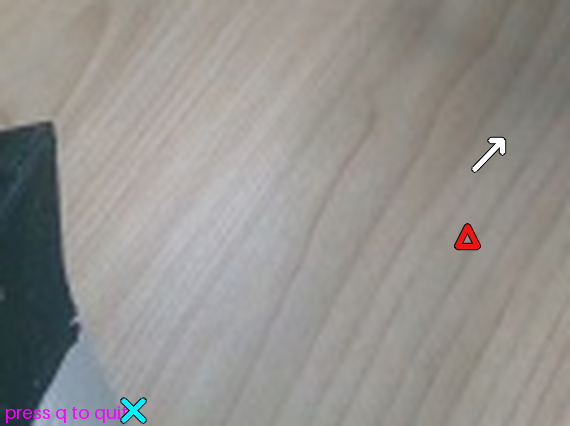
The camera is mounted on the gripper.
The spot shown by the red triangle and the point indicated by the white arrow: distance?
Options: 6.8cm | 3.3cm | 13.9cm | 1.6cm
3.3cm
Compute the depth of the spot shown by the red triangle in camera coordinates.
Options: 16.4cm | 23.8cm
23.8cm
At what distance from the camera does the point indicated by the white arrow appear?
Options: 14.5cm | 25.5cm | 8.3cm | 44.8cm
25.5cm
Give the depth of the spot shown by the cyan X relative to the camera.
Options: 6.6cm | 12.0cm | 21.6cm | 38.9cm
21.6cm
